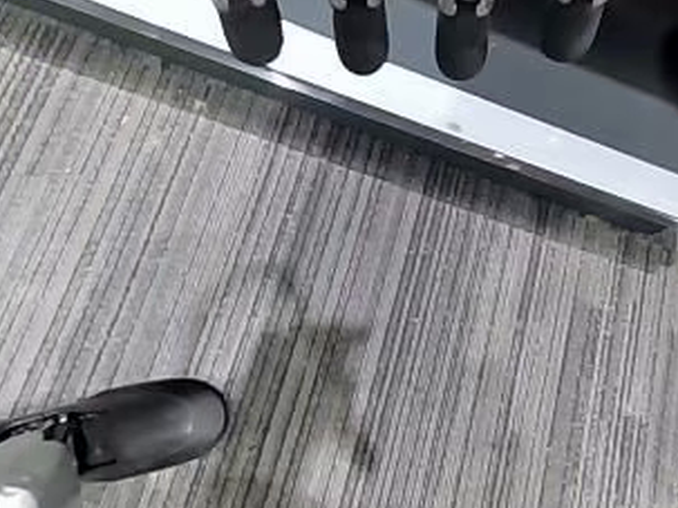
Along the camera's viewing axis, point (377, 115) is 535 millimeters out.
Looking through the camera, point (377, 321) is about 634 millimeters away.
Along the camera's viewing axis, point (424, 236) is 658 millimeters out.
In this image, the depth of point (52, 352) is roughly 596 millimeters.
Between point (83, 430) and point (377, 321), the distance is 240 millimeters.
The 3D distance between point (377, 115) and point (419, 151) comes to 145 millimeters.
